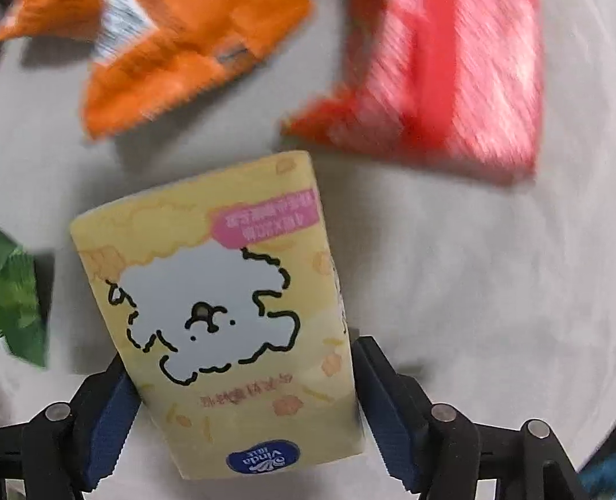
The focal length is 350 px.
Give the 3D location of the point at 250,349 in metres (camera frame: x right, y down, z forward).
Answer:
(-0.013, 0.024, 0.082)

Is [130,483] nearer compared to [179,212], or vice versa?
[179,212]

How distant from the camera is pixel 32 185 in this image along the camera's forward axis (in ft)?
0.36

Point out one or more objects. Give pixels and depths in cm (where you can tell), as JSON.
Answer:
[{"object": "red packet", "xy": [441, 44]}, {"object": "orange snack bag", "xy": [160, 21]}, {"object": "green bag", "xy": [16, 292], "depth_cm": 10.7}, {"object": "yellow tissue pack", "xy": [218, 312], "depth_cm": 7.8}]

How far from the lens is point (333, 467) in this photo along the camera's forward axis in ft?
0.49

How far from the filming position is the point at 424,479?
58mm

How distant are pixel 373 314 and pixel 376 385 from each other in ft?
0.12

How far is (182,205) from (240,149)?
0.141 feet

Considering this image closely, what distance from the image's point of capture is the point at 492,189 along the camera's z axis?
10.7 cm

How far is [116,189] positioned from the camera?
0.366ft

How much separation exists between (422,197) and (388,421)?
6.8cm

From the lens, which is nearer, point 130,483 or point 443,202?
point 443,202

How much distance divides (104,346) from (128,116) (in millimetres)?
104

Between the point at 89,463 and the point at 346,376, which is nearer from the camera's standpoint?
the point at 89,463

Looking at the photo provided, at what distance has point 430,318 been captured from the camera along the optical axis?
0.12 m

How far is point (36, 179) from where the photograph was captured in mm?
110

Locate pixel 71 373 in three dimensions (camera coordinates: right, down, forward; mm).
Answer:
(-113, 62, 137)

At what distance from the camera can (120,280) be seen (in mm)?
73
